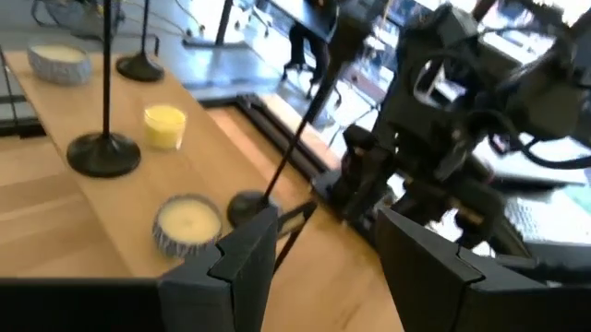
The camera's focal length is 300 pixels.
Query: offset fingertips→the blue patterned cup at (60, 63), gripper frame, all three axes
Result: left 30cm, up 5cm, forward 29cm
Query: How far the fingers are from the round candle at (164, 118)?
Result: 31cm
